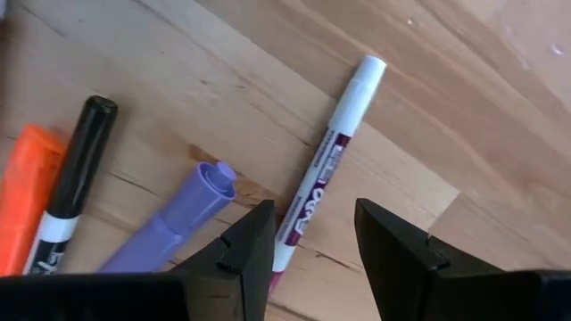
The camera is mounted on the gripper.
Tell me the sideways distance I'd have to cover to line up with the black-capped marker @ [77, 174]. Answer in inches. Close to 3.4 in to the left.
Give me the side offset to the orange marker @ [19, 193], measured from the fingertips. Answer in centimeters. Should be 10.8 cm to the left.
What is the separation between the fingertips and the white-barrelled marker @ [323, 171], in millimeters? The gap is 15 mm.
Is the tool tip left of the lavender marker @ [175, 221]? no
